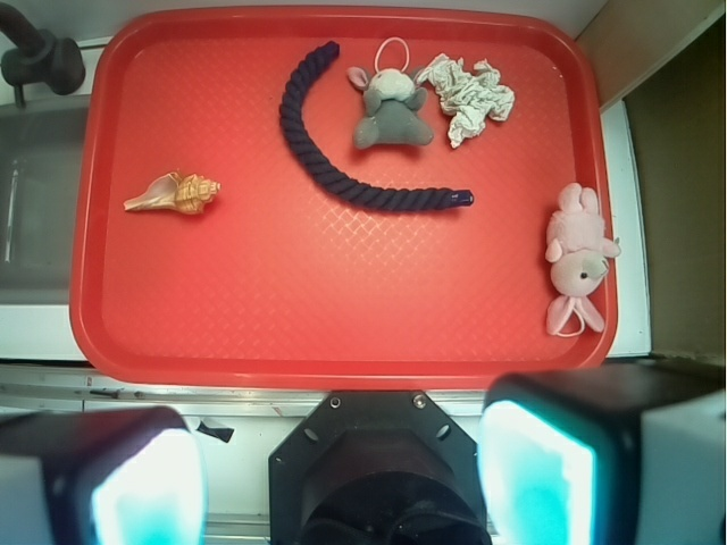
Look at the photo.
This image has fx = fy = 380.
1. What's the spatial distance between the mouse at x=389, y=111 and the paper at x=468, y=95? Round it.
0.07 meters
2. Between the spot at pixel x=717, y=237 and the spot at pixel x=376, y=416, what's the distance? Round it.
0.28 meters
3. camera to the spot at pixel x=376, y=416 distance pls
Round it.
0.26 meters
4. What's the distance to the mouse at x=389, y=111 from the camera position? Round it.
0.27 meters
5. Quick one: depth of the spot at pixel x=389, y=275? Round it.
0.29 meters
6. Depth estimate for the paper at x=468, y=95, please. Round it.
0.29 meters
